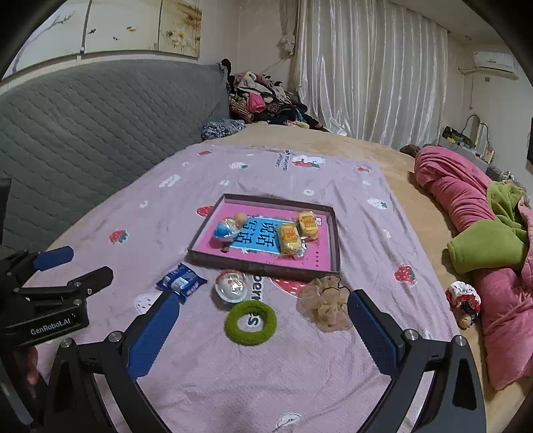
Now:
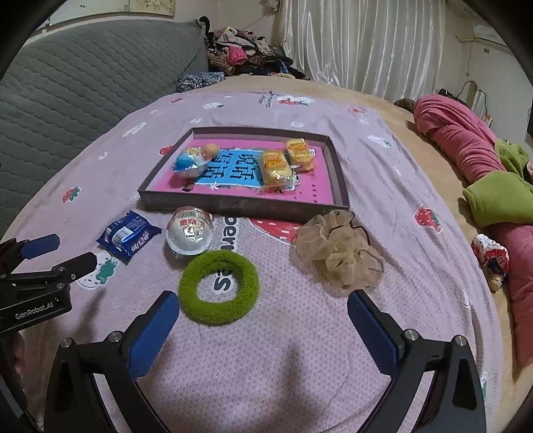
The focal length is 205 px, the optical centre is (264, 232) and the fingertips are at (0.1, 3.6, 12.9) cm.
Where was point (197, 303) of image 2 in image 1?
[237, 331]
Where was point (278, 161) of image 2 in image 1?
[292, 234]
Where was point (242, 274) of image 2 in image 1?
[266, 316]
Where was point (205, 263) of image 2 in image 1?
[243, 308]
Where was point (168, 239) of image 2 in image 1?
[217, 290]
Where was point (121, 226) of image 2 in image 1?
[177, 276]
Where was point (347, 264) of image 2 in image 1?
[331, 312]
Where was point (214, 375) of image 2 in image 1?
[247, 374]
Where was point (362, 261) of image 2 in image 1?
[342, 310]
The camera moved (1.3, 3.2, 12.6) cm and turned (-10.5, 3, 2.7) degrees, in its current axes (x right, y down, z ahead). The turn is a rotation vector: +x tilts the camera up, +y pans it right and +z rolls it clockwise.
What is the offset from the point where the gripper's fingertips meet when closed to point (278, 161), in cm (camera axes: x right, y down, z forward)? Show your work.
Same point in image 1: (292, 234)
Lens distortion: too large to triangulate
Depth by eye ~ 30.4 cm
Right of the camera ~ 2.2 cm
Down from the camera ~ -11.1 cm
From the fingertips = (right, down, depth) - fingertips = (2.2, -11.1, 30.4) - (0.1, 3.6, 12.9) = (2.1, -14.7, 17.5) cm
If I closed now, would that point be between the fingertips? no
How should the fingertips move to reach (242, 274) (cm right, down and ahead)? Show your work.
Same point in image 1: (266, 316)
Lens distortion: too large to triangulate
Depth by eye ~ 19.3 cm
Right of the camera = (x - centre x) * depth / focal length = (242 - 264) * 19.3 / 205 = -2.1 cm
Down from the camera = (y - centre y) * depth / focal length = (274 - 232) * 19.3 / 205 = 4.0 cm
From the fingertips = (right, down, depth) - fingertips = (-2.1, 4.0, 19.3) - (0.1, 3.6, 12.9) = (-2.2, 0.4, 6.4) cm
If I closed now, would that point be between the fingertips? no
